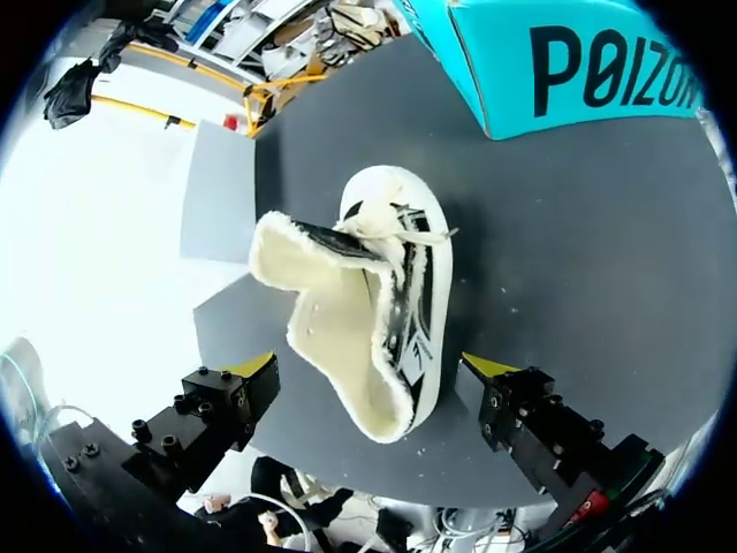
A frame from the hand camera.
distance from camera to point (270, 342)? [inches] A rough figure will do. I'd say 14 in.
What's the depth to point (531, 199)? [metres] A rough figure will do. Its depth is about 0.18 m.
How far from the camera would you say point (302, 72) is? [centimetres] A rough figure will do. Looks like 149 cm.
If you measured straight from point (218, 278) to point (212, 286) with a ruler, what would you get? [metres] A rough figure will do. Straight line: 0.06 m.
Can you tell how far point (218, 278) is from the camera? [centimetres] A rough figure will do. Roughly 37 cm from the viewpoint.
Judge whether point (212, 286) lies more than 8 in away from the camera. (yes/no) yes
